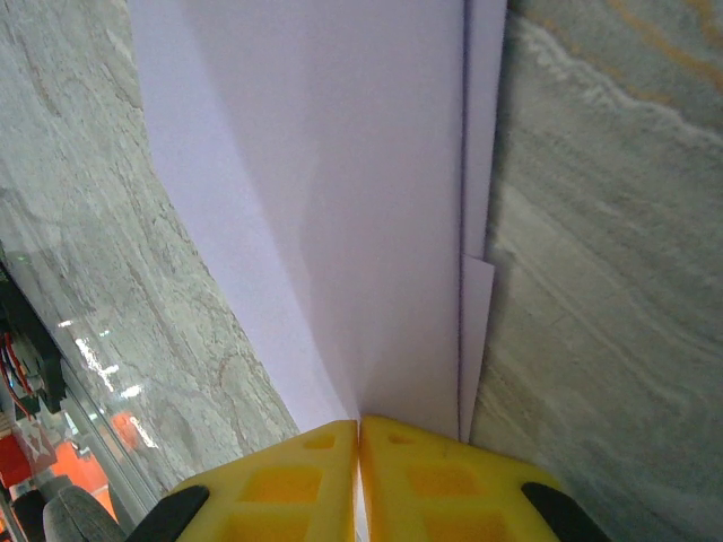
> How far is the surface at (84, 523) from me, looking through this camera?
27.4 centimetres
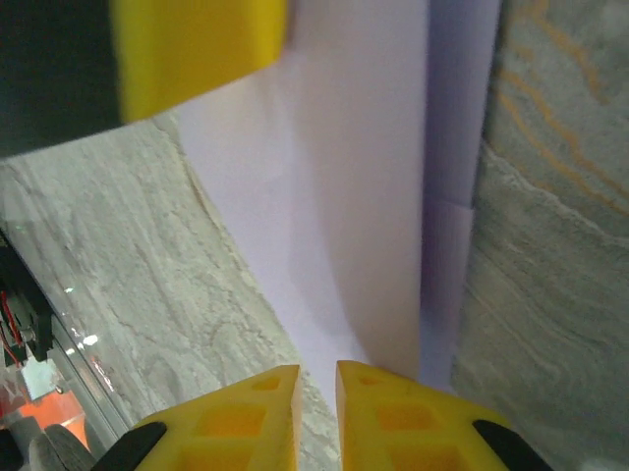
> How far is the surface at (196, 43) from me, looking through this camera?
6.5 centimetres
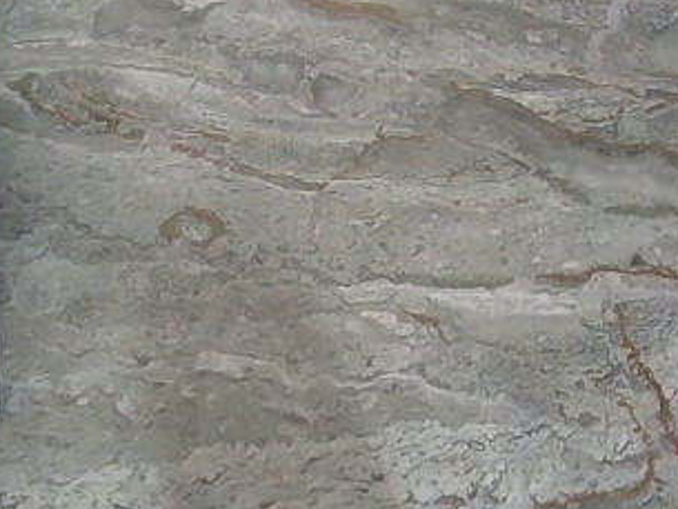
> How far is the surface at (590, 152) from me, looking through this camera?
22.5 centimetres
